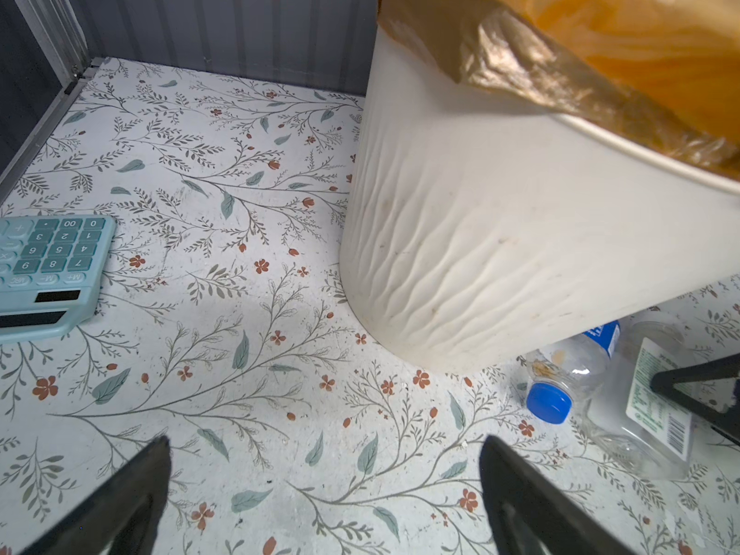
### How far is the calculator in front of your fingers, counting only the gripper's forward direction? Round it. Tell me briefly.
Something like 0.18 metres.

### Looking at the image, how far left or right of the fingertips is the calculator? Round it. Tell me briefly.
Approximately 0.26 metres left.

